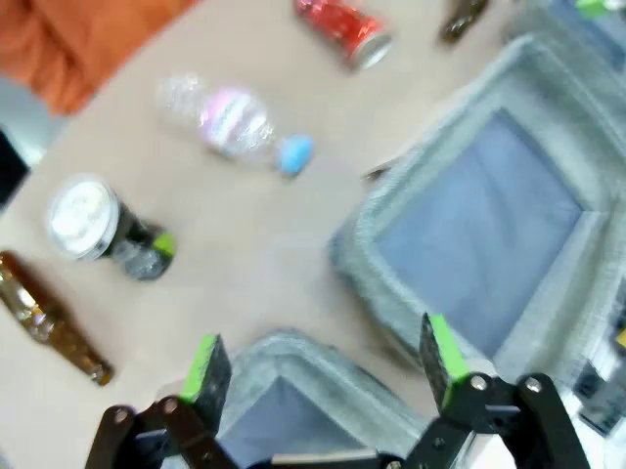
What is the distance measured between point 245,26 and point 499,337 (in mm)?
449

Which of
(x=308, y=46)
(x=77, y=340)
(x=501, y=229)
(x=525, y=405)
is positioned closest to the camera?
(x=525, y=405)

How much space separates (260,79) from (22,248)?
1.141 feet

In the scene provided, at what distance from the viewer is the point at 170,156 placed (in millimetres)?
341

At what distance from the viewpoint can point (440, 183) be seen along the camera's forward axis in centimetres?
32.4

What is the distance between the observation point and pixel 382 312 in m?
0.242

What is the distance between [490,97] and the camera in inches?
12.25

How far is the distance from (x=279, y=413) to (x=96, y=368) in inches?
6.84

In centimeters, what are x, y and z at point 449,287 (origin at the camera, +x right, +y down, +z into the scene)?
(12.3, 4.3, 30.7)

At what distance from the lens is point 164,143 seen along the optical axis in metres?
0.344

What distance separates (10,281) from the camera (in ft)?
0.860

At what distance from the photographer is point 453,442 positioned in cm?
7.0

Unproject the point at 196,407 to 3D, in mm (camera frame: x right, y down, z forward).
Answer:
(-37, 52, 96)

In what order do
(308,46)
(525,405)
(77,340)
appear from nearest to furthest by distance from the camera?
1. (525,405)
2. (77,340)
3. (308,46)

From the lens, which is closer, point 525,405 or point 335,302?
point 525,405

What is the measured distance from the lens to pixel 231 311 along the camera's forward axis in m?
0.311

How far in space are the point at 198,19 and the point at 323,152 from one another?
0.262 metres

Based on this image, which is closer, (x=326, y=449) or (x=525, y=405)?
(x=525, y=405)

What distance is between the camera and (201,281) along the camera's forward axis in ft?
1.037

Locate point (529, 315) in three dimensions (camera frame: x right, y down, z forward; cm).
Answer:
(21.4, 7.4, 30.2)

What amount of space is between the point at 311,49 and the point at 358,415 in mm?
387

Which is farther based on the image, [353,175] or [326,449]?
[353,175]

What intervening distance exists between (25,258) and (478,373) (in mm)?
449
